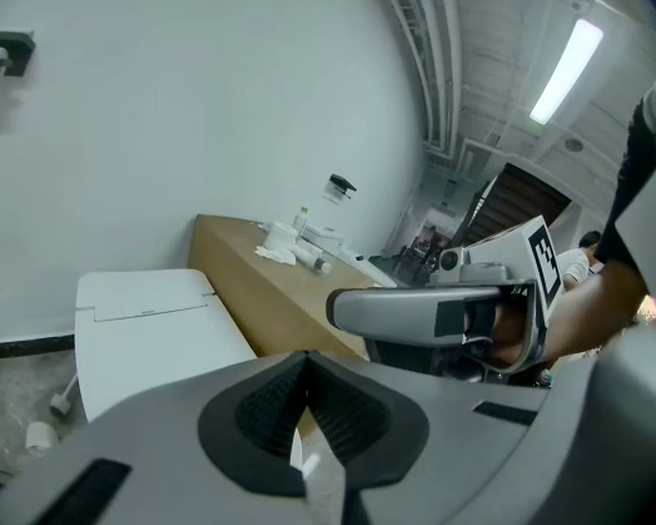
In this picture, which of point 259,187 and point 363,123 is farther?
point 363,123

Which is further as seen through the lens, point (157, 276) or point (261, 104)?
point (261, 104)

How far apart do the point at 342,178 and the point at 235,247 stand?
0.956m

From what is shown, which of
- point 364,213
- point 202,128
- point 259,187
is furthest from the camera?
point 364,213

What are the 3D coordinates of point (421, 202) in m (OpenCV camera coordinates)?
(2.118, -1.333, 4.029)

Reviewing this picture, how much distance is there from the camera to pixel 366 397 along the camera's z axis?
0.064 metres

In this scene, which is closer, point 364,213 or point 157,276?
point 157,276

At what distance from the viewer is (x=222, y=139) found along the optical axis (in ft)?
1.939

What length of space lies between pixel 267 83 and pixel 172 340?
97.9 centimetres

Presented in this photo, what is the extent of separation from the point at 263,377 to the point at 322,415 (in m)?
0.045

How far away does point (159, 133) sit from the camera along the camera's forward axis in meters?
0.401

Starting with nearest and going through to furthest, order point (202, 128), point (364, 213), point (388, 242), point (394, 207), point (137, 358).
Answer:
point (137, 358)
point (202, 128)
point (364, 213)
point (394, 207)
point (388, 242)

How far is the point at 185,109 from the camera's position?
16.72 inches

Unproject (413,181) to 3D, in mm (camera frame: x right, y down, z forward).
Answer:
(1545, -1427, 3131)

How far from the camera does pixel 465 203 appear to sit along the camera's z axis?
3.637 metres

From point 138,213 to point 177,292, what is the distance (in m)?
0.348

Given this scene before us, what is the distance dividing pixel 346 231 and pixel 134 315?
1.779 meters

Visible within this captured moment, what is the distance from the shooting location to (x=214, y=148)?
1.923ft

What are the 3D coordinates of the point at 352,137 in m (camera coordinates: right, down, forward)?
(0.194, -0.896, 1.224)

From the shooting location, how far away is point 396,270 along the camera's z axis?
11.395ft

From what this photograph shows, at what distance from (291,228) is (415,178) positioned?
3.266 m

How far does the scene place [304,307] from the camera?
1.358 ft

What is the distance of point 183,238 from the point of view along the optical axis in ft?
2.167
